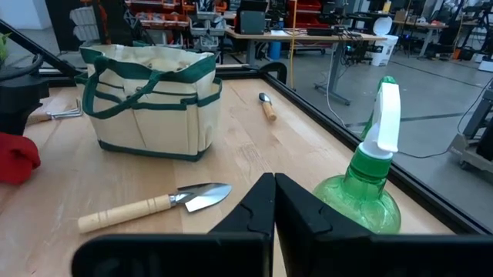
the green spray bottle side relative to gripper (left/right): right
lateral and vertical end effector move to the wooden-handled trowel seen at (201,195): left 2.8 in, down 4.8 in
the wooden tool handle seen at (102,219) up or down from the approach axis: down
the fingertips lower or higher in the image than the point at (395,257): higher
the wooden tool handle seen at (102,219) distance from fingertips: 9.1 in
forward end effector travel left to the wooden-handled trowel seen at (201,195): 6.8 in
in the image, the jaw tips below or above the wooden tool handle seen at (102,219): above
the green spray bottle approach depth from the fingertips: 3.9 in
